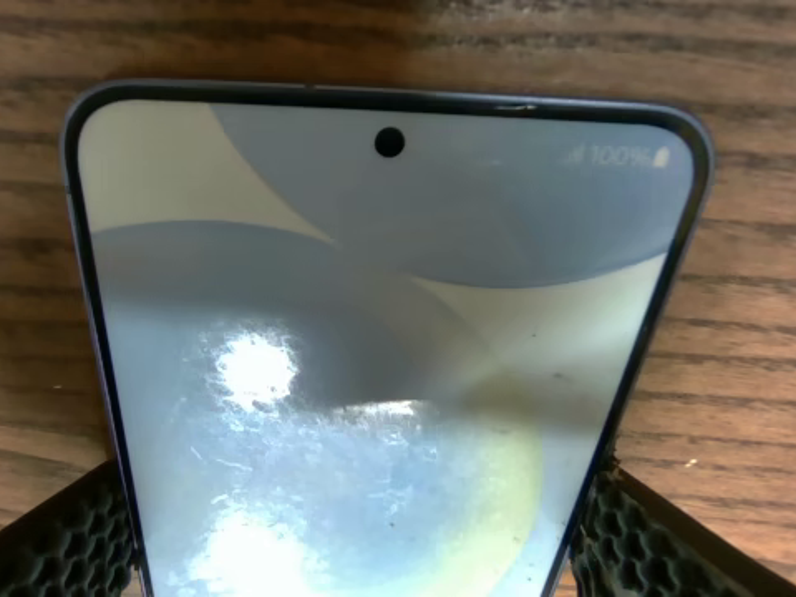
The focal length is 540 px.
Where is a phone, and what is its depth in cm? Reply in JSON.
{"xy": [380, 259], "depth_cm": 7.0}
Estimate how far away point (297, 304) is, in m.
0.073
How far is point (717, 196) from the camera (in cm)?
7.2
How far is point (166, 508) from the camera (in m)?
0.090
